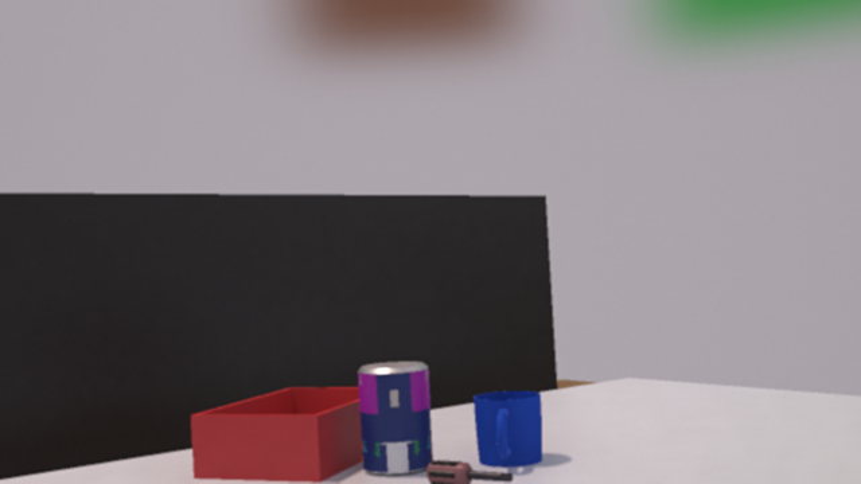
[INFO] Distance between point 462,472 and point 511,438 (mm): 101
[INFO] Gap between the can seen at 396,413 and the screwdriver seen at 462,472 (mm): 43
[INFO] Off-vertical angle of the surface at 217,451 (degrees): 0
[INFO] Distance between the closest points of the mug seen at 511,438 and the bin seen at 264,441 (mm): 130
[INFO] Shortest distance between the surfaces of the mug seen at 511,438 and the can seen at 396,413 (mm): 48
